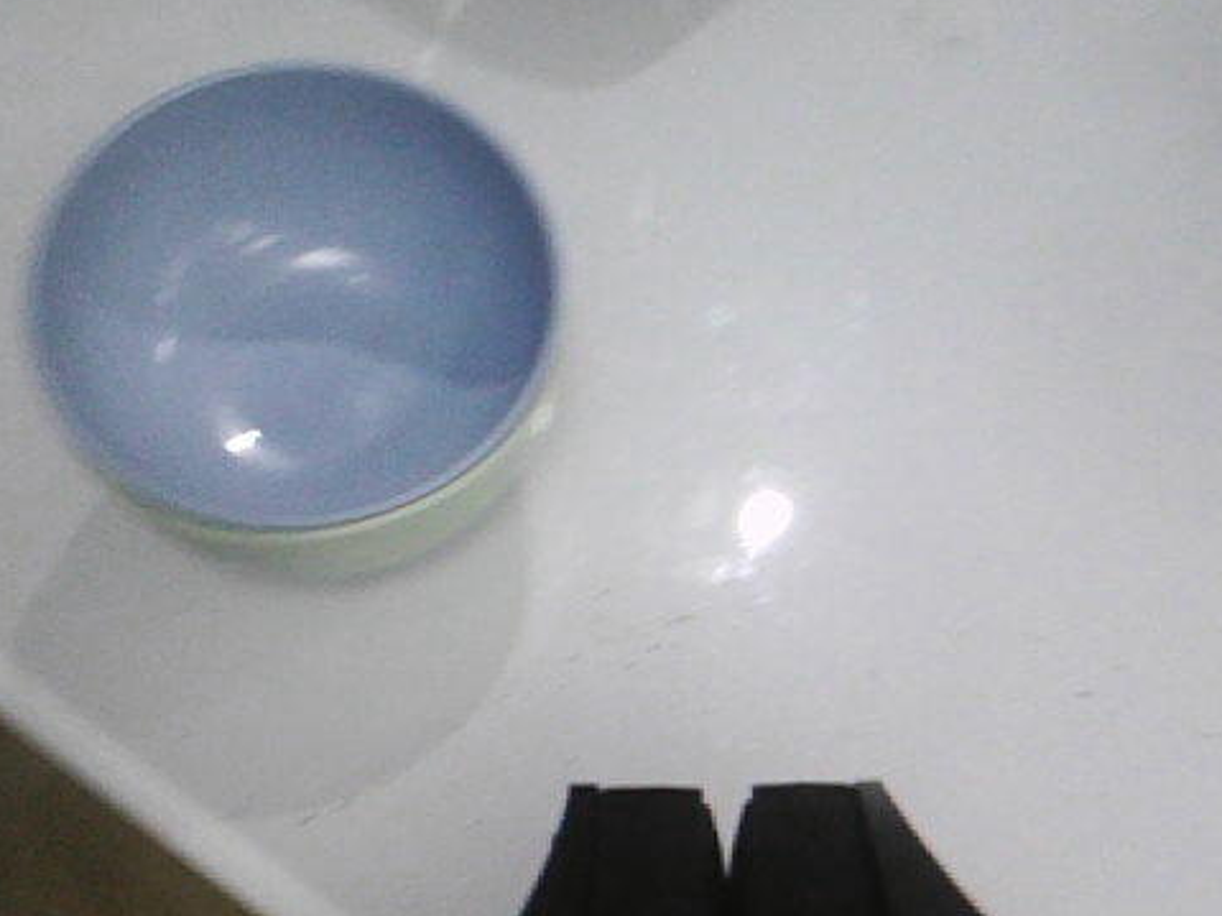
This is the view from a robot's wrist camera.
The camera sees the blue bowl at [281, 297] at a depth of 38.7 centimeters.
